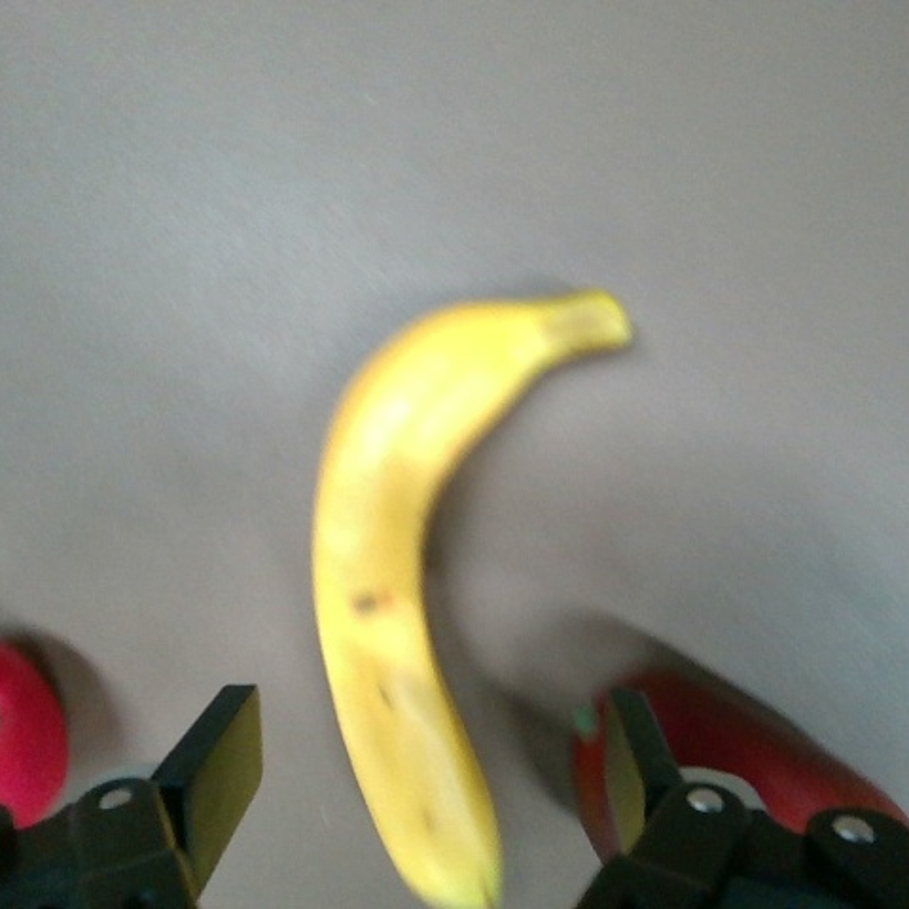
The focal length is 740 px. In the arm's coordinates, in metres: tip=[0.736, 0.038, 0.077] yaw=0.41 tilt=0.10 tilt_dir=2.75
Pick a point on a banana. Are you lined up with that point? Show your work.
Banana: pixel (447, 377)
Where the gripper would land: (463, 648)
Offset right in the picture ~ 0.001 m
Offset up in the picture ~ 0.086 m
Picture right, in the arm's axes = (cos(yaw), sin(yaw)) = (cos(0.41), sin(0.41)) = (0.917, 0.399)
Picture up, in the arm's axes = (-sin(yaw), cos(yaw)) = (-0.399, 0.917)
Move = offset right * picture right + offset up * picture up = 0.001 * (0.917, 0.399) + 0.086 * (-0.399, 0.917) = (-0.033, 0.079) m
Goal = tip + move = (0.736, 0.038) + (-0.033, 0.079) = (0.703, 0.117) m
Distance to move = sqrt((-0.033)**2 + 0.079**2) = 0.086 m
Lined up (within 0.02 m)? 0.086 >= 0.02, so no
